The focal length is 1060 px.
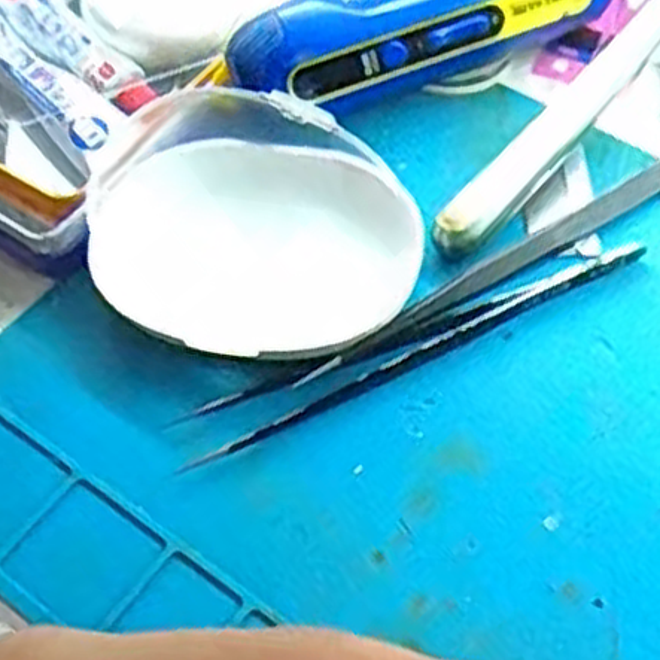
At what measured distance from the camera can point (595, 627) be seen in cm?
23.3

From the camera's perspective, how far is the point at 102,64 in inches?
12.56

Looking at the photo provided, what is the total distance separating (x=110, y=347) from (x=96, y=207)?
4.0 cm

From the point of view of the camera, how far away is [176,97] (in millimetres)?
301

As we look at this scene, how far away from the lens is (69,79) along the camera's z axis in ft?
1.040

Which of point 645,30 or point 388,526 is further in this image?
point 645,30

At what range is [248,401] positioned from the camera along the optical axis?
268 millimetres

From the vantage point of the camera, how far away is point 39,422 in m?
0.276

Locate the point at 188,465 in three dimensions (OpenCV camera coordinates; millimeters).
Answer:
(-35, 33, 264)

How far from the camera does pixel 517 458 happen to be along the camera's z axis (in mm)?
256

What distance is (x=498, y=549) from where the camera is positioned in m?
0.246

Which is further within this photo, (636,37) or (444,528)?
(636,37)

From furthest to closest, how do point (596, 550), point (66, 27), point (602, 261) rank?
1. point (66, 27)
2. point (602, 261)
3. point (596, 550)

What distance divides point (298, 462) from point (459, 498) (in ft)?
0.132

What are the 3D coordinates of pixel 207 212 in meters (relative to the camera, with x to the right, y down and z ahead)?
(-0.036, -0.035, 0.314)

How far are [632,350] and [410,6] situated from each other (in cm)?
11.2

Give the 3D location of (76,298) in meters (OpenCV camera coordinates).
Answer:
(-0.067, -0.008, 0.288)

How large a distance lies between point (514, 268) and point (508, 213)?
0.72 inches

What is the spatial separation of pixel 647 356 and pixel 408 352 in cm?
6.1

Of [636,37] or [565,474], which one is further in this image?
[636,37]

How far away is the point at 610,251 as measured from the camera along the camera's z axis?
0.281 m

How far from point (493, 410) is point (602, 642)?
0.201 feet

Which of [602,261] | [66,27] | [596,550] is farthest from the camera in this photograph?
[66,27]
